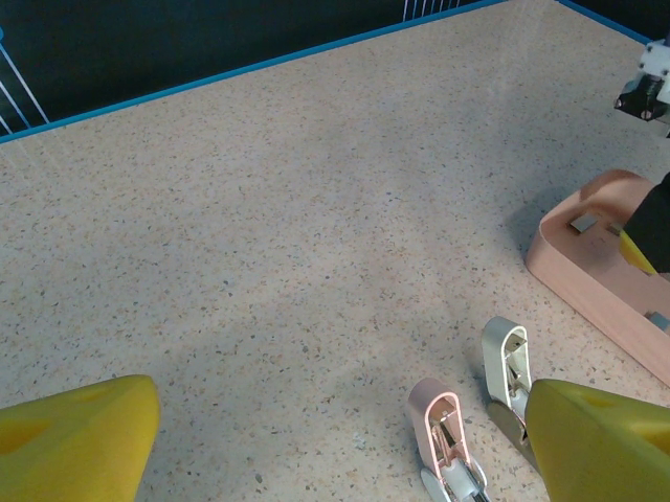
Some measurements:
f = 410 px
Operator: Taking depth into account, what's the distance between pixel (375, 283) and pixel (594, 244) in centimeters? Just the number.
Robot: 20.0
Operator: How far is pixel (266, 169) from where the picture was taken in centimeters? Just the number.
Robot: 39.7
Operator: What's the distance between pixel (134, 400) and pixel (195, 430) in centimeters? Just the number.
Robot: 19.5
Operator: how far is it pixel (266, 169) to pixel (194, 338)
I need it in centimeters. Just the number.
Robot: 18.0
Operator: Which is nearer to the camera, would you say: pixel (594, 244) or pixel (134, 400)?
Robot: pixel (134, 400)
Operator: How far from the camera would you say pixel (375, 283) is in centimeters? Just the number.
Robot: 32.4
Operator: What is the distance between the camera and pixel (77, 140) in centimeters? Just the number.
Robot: 41.4
